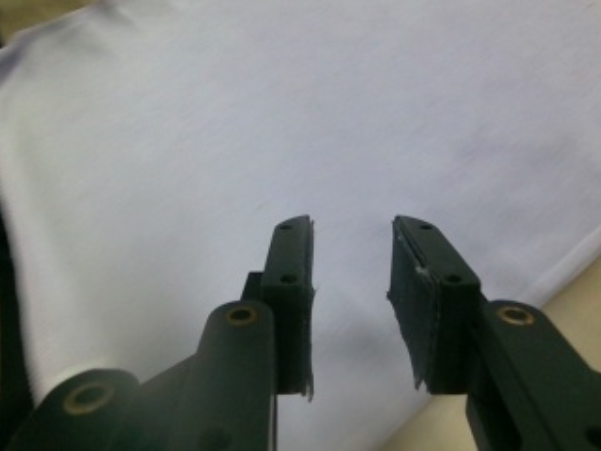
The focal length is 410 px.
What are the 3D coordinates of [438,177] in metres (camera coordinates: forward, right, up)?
(0.198, 0.068, 0.024)

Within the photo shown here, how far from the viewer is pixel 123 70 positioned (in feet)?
0.955

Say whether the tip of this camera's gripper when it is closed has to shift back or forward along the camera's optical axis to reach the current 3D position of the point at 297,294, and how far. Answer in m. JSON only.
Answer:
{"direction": "back", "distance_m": 0.036}

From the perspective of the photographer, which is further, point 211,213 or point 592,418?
point 211,213

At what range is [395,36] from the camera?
9.75 inches

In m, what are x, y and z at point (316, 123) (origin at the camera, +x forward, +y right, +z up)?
(0.227, 0.009, 0.057)

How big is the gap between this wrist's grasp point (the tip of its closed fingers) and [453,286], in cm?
4.2

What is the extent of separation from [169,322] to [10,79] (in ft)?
0.821

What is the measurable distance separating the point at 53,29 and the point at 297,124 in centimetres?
24.4

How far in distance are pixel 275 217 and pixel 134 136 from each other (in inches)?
4.46

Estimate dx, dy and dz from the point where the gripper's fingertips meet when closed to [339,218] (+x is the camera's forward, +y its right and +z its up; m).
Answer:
(0.085, 0.005, 0.010)

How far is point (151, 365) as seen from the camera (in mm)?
175

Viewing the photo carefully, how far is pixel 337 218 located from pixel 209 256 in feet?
0.206

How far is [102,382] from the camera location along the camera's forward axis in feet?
0.203

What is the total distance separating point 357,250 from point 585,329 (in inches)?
3.64

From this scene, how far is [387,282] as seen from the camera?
6.97 inches

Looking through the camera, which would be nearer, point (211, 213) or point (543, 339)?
point (543, 339)

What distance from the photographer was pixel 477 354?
7.1 cm

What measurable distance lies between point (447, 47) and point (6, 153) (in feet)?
0.920

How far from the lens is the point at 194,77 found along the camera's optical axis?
27.0 centimetres

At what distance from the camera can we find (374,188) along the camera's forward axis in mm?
202

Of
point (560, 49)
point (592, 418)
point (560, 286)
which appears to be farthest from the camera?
point (560, 49)

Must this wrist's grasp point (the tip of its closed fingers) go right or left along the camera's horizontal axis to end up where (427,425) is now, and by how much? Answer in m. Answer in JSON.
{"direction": "right", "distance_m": 0.033}

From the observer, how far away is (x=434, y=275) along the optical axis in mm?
77

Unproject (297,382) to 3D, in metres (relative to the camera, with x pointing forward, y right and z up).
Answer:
(0.078, 0.000, -0.030)

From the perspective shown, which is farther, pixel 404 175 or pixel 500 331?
pixel 404 175

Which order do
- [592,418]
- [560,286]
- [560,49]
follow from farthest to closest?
[560,49] > [560,286] > [592,418]
